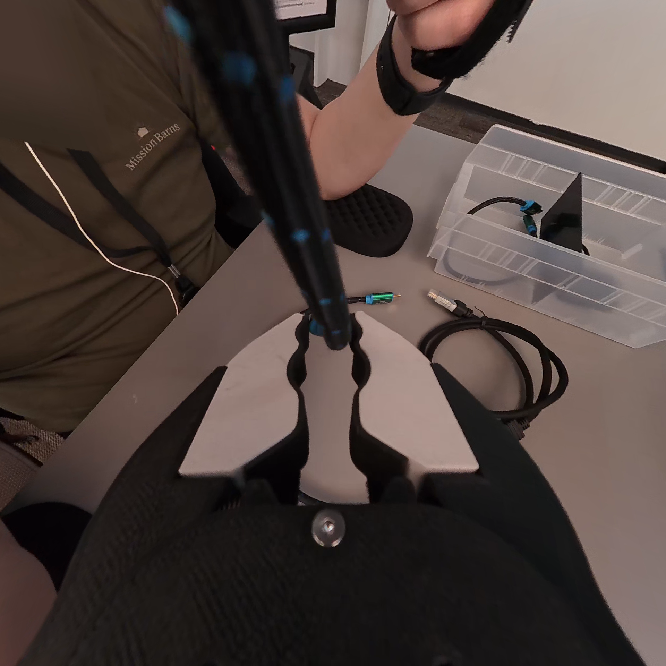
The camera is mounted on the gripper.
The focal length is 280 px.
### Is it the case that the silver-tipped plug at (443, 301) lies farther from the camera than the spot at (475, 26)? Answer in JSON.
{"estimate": true}

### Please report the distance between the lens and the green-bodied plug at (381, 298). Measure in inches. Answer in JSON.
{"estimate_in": 13.2}

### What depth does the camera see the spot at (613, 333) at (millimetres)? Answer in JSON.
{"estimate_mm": 343}

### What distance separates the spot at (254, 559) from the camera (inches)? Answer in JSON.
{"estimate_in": 1.8}

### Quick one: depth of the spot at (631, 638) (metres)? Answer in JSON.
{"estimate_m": 0.219}

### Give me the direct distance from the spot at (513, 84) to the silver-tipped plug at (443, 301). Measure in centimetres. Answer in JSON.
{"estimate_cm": 266.2}

